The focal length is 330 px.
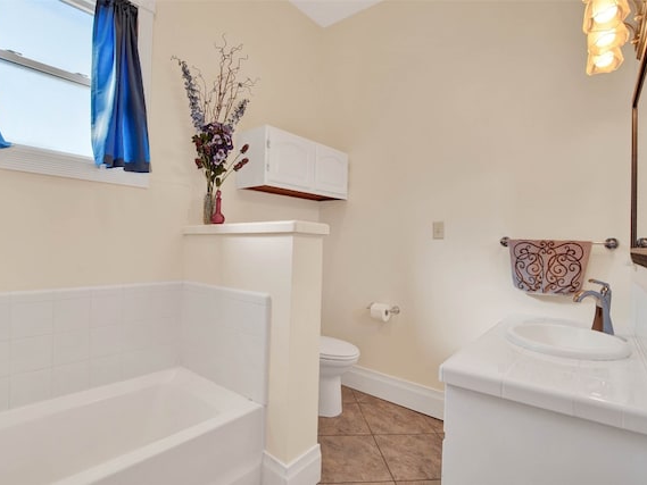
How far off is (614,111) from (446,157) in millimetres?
835

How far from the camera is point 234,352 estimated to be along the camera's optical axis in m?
1.61

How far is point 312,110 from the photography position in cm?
283

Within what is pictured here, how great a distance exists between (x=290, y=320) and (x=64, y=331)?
1.04 metres

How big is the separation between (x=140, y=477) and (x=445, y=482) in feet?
3.24

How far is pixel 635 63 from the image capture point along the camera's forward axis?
162 centimetres

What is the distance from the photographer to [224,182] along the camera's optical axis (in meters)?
2.18

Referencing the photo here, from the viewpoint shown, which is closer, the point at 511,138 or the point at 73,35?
the point at 73,35

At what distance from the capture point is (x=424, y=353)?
2.30 metres

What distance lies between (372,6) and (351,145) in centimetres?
107

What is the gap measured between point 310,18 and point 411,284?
7.64ft

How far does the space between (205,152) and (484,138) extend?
1.69 metres

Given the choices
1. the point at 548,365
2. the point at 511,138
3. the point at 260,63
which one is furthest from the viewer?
the point at 260,63

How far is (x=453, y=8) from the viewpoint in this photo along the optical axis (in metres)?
2.22

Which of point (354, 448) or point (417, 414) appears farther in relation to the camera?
point (417, 414)

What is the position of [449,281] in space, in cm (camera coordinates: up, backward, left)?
(-25, -219, -82)

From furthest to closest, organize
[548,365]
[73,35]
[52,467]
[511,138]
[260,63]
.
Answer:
[260,63]
[511,138]
[73,35]
[52,467]
[548,365]

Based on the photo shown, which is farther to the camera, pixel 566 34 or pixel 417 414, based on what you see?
pixel 417 414

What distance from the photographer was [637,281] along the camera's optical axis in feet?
4.69

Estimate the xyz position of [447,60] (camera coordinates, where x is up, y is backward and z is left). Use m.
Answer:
(1.21, -2.24, -0.83)

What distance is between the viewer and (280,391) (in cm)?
146

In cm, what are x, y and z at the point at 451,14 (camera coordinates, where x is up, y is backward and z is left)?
(151, -222, -85)

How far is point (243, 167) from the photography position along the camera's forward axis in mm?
2217
